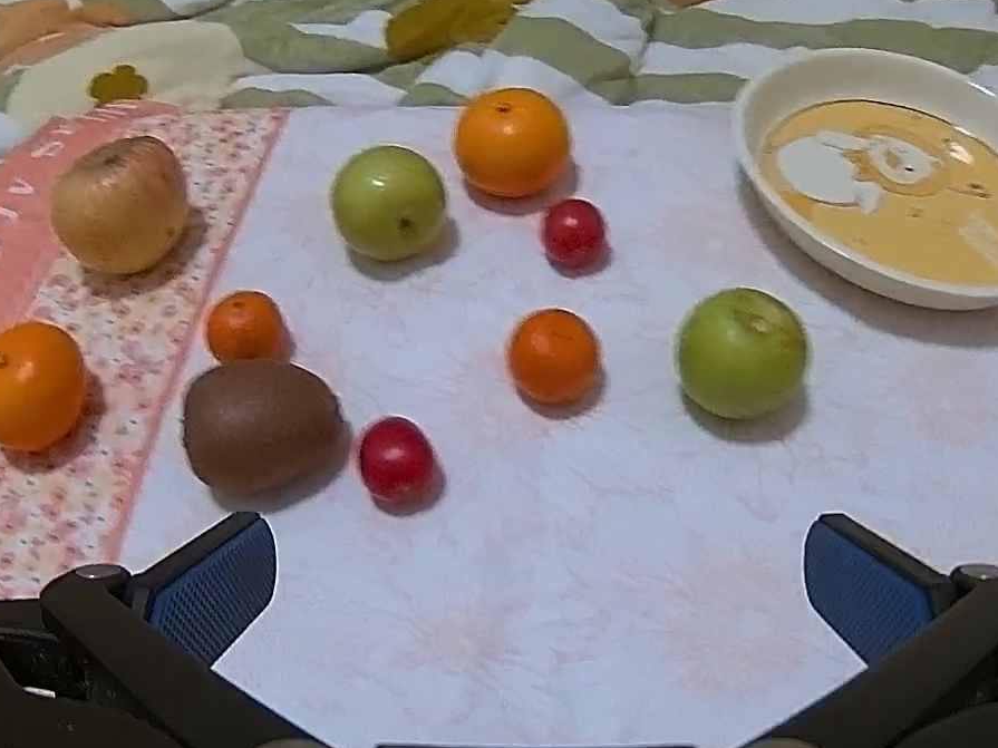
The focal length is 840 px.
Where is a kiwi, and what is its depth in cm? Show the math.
Pixel: (263, 425)
Edge pixels: (233, 362), (289, 491)
Size in the image = √((289 − 233)² + (491 − 362)²) = 141 px
Real size ≈ 5.4 cm
Depth = focal length × real size ÷ size in the image = 840 × 5.4 ÷ 141 = 32.2 cm
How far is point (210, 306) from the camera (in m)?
0.38
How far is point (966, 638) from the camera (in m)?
0.07
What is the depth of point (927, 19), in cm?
87.3
